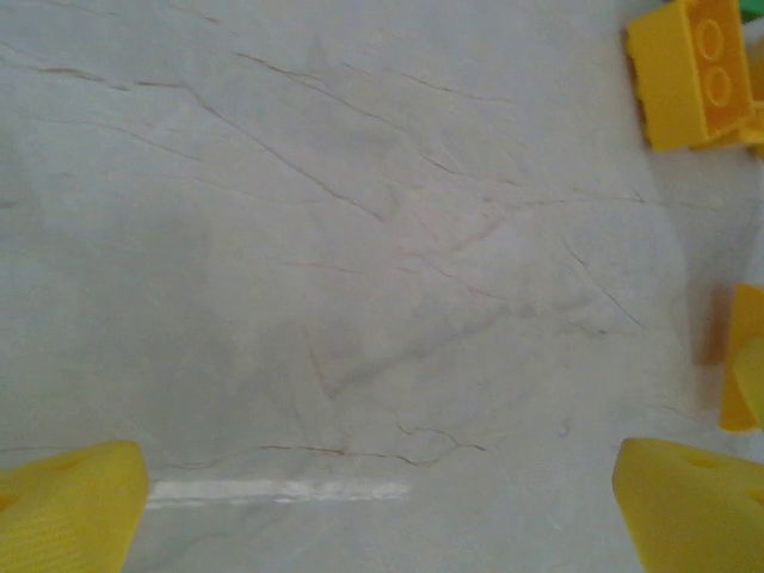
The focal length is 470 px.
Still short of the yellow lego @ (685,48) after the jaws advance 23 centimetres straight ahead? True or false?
False.
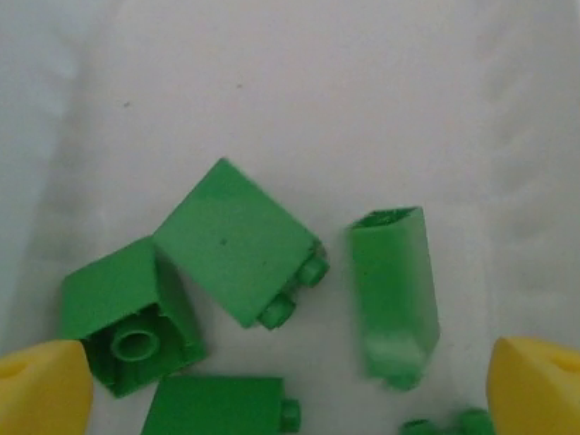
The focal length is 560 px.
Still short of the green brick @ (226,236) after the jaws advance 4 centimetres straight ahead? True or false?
True.
